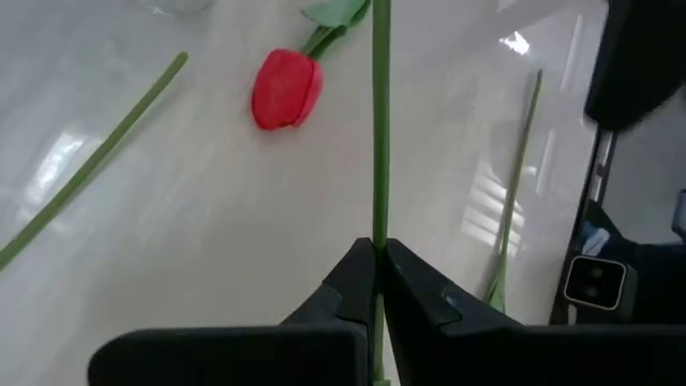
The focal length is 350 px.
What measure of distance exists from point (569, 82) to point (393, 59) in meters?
0.22

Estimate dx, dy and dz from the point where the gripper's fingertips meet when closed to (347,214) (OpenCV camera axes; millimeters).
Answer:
(-9, -7, 121)

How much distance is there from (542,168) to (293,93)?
0.27m

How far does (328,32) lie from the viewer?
21.4 cm

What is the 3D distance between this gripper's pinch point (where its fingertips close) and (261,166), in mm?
117

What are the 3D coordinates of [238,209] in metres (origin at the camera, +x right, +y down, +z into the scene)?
(-0.061, 0.007, 0.197)

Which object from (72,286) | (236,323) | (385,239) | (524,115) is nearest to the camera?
(385,239)

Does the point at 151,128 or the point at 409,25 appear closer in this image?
the point at 151,128

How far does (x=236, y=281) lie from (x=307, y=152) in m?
0.09

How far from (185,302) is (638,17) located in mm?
221

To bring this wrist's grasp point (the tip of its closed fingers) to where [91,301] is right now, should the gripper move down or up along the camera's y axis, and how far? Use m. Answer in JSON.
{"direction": "down", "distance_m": 0.031}

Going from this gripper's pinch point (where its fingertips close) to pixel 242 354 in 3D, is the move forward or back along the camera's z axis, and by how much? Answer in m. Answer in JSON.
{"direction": "back", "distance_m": 0.074}

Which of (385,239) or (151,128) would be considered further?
(151,128)

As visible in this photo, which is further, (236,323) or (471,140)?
(471,140)

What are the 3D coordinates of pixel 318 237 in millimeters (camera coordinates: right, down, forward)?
(-17, 26, 221)

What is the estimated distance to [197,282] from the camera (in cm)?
18.7

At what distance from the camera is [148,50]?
17.5cm

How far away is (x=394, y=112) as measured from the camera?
0.25m

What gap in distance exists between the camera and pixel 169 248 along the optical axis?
180 millimetres

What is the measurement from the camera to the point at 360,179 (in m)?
0.23

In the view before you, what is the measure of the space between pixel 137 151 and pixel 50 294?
7.5 centimetres

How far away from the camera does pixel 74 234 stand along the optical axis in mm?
161

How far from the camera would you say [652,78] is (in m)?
0.10

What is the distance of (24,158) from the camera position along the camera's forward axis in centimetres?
15.2

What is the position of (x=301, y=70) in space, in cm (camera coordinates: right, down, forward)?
(-2.3, -6.6, 18.1)

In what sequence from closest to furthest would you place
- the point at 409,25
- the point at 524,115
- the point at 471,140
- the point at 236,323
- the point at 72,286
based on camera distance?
1. the point at 72,286
2. the point at 236,323
3. the point at 409,25
4. the point at 471,140
5. the point at 524,115

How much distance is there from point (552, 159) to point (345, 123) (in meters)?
0.23
